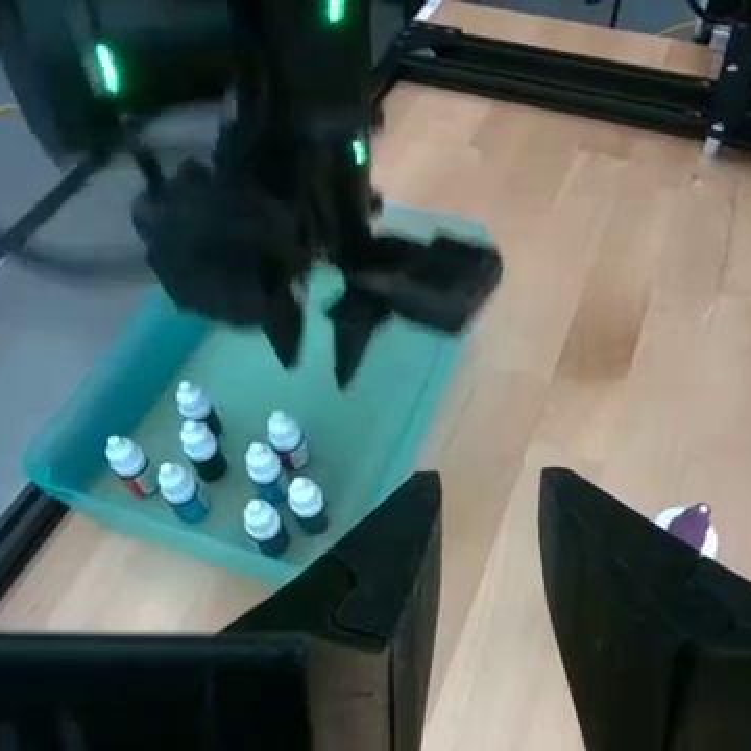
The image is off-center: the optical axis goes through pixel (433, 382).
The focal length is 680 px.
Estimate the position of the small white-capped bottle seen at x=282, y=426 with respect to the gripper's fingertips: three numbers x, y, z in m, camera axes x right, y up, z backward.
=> (-0.096, -0.006, -0.275)
